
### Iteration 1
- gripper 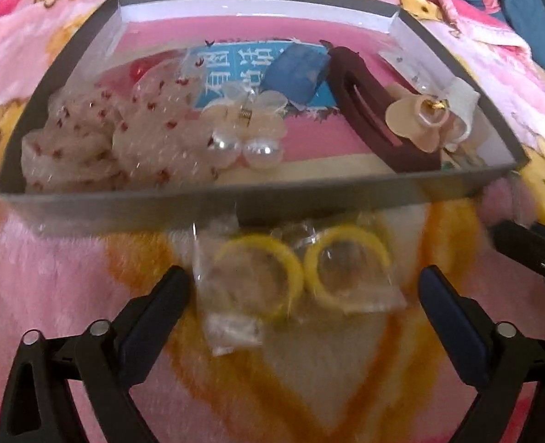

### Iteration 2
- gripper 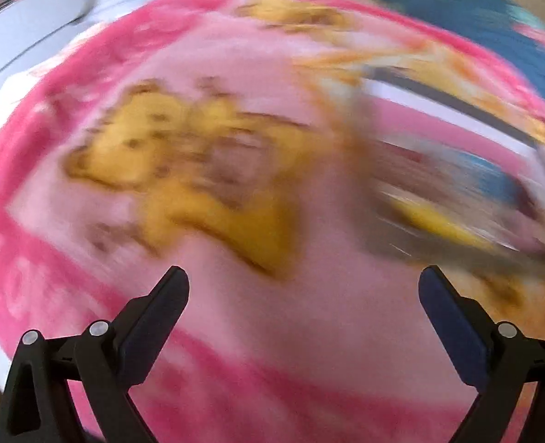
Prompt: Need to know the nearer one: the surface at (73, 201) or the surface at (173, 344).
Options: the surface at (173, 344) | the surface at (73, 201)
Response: the surface at (173, 344)

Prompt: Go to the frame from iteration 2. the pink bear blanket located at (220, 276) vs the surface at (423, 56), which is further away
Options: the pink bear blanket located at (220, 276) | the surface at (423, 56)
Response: the surface at (423, 56)

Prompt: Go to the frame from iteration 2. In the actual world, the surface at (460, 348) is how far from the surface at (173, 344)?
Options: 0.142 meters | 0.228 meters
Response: 0.142 meters

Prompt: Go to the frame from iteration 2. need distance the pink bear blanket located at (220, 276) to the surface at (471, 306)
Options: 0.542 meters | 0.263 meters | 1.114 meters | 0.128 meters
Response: 0.128 meters

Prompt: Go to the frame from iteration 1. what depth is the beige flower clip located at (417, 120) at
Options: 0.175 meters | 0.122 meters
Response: 0.122 meters

